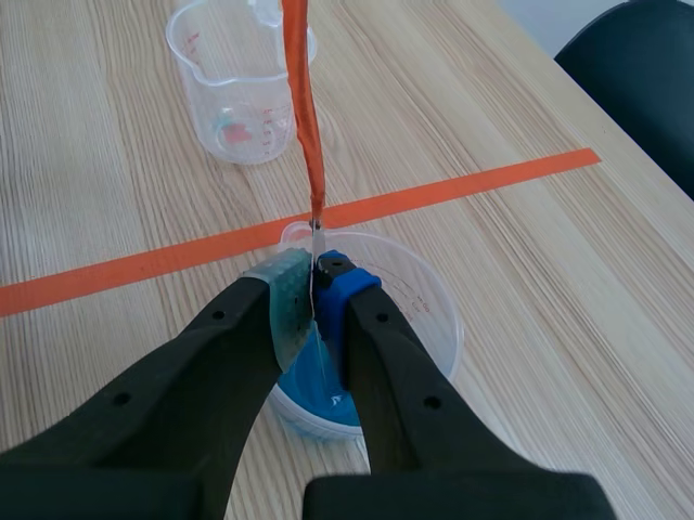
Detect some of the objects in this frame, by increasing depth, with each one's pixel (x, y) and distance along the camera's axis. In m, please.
1. orange tape strip: [86, 281]; 0.257 m
2. clear plastic measuring cup: [229, 54]; 0.317 m
3. black chair: [635, 60]; 0.493 m

